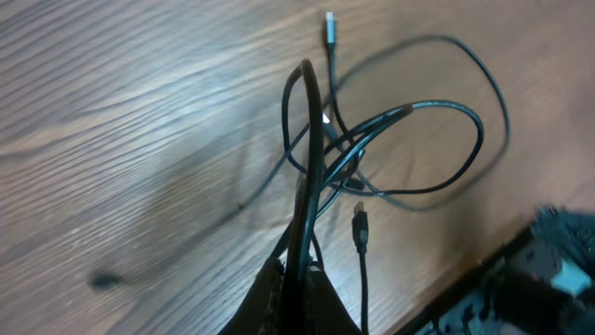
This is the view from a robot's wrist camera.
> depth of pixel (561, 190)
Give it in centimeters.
around 43 cm
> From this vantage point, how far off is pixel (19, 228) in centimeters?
around 24 cm
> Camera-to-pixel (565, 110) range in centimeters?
around 42 cm
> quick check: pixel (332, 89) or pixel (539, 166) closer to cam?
pixel (332, 89)
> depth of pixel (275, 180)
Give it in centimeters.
around 30 cm
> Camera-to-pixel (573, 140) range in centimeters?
around 43 cm
